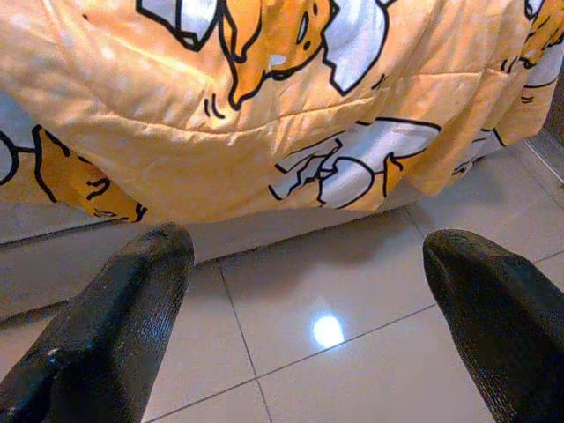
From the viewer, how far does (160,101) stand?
0.32m

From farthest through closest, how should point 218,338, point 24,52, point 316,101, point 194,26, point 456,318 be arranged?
point 218,338 > point 316,101 > point 194,26 > point 24,52 > point 456,318

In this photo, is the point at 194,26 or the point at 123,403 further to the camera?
the point at 194,26

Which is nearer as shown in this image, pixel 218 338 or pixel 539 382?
pixel 539 382

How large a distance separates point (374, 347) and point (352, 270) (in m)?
0.18

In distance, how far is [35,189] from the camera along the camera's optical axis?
397mm

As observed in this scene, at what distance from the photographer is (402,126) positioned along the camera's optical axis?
1.710 ft

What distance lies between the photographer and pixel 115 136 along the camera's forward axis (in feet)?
1.04

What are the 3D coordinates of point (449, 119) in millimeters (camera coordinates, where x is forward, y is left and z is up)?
(534, -252, 135)

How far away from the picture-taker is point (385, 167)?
1.815 ft

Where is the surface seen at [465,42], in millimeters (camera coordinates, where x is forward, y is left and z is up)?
(477, -247, 225)

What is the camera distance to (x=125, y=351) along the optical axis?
0.06 metres

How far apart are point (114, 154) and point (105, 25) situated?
0.11m

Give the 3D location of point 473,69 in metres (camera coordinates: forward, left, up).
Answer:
(0.506, -0.274, 0.201)

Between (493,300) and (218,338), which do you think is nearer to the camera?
(493,300)

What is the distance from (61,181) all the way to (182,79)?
0.619 ft

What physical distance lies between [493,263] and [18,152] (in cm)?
42.0

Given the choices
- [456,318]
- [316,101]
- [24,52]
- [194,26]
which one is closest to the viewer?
[456,318]

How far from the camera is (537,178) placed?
112.2cm

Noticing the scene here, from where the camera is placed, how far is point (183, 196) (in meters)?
0.41

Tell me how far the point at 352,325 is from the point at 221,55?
64.2cm

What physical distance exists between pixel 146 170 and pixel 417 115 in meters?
0.38

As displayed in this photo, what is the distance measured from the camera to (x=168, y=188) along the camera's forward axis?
0.39 metres
